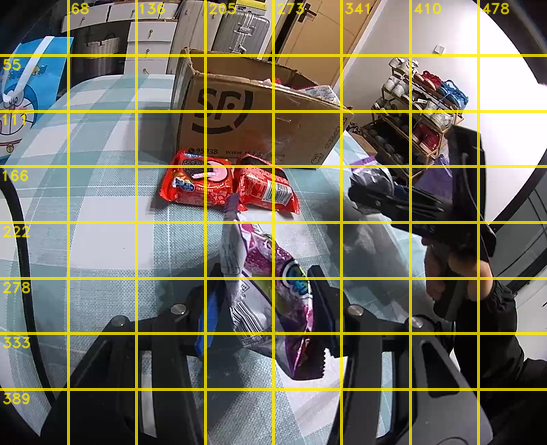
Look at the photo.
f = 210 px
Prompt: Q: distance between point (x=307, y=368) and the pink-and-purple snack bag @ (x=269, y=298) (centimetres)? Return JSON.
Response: {"result_cm": 4}

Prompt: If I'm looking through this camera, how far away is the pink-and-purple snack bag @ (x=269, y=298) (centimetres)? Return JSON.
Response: {"result_cm": 11}

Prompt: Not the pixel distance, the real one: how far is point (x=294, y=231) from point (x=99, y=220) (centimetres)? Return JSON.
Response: {"result_cm": 23}

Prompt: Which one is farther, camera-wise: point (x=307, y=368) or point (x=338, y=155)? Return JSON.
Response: {"result": "point (x=338, y=155)"}

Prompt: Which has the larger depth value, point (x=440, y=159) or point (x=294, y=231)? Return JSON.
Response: {"result": "point (x=440, y=159)"}

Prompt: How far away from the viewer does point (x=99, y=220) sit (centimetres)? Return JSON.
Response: {"result_cm": 17}

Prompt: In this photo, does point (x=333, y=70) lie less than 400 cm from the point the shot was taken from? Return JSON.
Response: {"result": true}

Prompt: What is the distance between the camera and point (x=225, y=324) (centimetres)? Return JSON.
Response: {"result_cm": 16}

